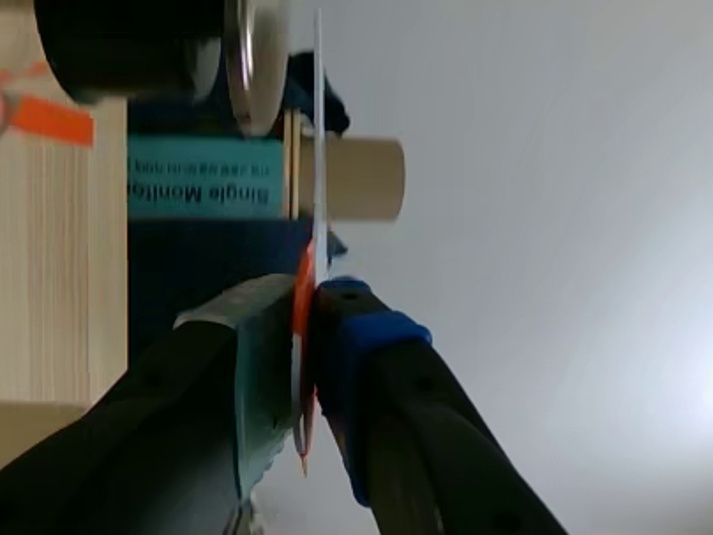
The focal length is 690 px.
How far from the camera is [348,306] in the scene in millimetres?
113

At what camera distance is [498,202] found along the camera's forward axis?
1.215 metres

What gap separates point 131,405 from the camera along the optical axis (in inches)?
3.23

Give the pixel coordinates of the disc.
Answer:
[318,94]

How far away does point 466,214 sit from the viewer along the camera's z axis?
4.068ft

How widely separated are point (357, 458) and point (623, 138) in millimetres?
1099

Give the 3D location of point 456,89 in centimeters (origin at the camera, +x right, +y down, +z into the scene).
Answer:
(15.0, -26.8, 104.0)

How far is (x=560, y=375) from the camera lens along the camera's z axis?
1622 millimetres

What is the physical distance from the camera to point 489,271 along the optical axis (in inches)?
53.33

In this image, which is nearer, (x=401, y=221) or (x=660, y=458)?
(x=401, y=221)

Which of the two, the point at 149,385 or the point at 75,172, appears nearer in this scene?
the point at 149,385

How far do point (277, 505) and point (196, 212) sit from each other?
1.999m

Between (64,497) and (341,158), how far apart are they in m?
0.569

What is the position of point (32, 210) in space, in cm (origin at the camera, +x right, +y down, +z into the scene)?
(-16.8, -2.9, 36.1)

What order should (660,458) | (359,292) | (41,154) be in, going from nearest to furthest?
(359,292), (41,154), (660,458)

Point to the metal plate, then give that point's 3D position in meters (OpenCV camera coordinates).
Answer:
[262, 7], at (-0.018, -0.049, 0.131)

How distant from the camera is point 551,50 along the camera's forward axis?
98.1cm

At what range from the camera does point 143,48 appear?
127mm

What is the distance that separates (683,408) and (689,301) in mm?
453
